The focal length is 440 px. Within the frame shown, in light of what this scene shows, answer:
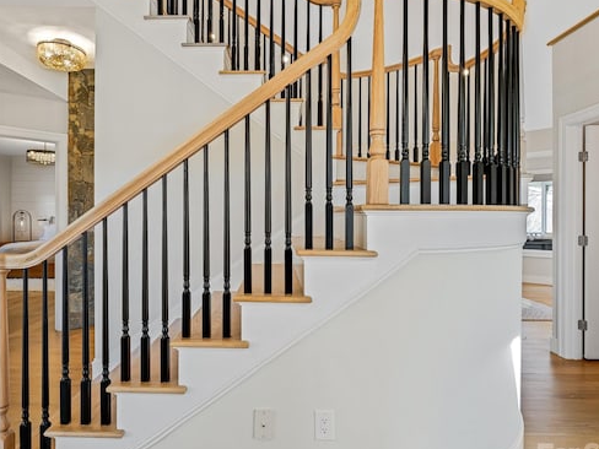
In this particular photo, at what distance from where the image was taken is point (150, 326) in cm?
291

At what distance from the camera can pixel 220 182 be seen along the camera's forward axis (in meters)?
2.99

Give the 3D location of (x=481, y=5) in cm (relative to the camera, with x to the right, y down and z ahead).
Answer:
(79, -95, 195)

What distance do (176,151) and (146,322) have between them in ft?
2.33

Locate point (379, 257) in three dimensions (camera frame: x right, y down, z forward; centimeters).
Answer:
(31, 13, 176)

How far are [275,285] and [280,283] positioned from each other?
29mm

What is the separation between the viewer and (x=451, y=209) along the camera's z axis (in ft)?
5.82

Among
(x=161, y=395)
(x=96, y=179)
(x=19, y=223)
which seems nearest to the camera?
(x=161, y=395)

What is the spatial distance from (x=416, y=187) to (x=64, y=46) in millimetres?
2926

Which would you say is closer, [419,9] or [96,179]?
[96,179]

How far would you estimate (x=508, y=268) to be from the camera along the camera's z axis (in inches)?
81.3

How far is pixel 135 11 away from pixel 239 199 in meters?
1.44

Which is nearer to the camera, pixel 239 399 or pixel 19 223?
pixel 239 399

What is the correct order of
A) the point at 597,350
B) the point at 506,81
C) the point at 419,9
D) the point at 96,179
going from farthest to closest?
the point at 419,9, the point at 597,350, the point at 96,179, the point at 506,81

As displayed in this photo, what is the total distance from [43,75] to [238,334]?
12.2 ft

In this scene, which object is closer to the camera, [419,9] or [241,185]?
[241,185]

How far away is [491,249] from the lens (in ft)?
6.31

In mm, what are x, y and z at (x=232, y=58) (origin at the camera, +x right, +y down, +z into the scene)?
(-497, -1228, 3192)

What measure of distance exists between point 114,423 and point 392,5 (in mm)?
5052

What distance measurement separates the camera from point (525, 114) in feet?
21.7

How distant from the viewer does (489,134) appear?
200 cm

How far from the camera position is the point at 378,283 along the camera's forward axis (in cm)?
176

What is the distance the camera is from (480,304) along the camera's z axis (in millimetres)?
1919
